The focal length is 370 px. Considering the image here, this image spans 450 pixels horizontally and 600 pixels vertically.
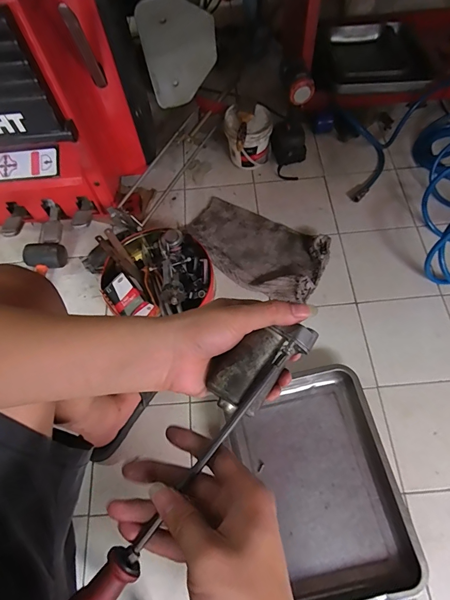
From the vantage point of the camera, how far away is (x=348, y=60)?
119.7 cm

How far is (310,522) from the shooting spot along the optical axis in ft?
2.227

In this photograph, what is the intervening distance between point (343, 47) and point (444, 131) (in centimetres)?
42.5

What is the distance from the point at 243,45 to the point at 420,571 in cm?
145.5

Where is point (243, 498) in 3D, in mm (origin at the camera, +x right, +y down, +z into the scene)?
(12, 134, 251)

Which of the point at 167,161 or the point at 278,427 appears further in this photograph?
the point at 167,161

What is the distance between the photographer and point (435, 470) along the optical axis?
2.309 ft

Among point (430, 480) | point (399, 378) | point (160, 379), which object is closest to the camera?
point (160, 379)

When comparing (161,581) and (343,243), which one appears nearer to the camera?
(161,581)

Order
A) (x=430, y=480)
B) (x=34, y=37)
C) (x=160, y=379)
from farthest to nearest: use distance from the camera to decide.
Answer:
(x=430, y=480), (x=34, y=37), (x=160, y=379)

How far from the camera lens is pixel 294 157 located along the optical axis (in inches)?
41.10

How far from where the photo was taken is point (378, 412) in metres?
0.749

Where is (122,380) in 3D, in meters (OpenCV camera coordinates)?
(-0.082, 0.064, 0.296)

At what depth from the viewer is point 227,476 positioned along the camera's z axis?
10.60 inches

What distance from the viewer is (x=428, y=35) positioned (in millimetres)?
1169

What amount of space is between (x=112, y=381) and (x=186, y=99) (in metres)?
0.856

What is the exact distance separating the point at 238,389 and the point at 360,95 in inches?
40.13

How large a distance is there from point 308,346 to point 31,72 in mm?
681

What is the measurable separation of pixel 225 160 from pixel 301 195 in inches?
10.18

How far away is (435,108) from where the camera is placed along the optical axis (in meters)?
1.108

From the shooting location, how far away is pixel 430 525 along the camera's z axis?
2.178ft

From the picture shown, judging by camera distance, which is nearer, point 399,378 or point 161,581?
point 161,581

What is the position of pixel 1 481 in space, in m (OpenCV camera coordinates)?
(-0.203, 0.165, 0.338)
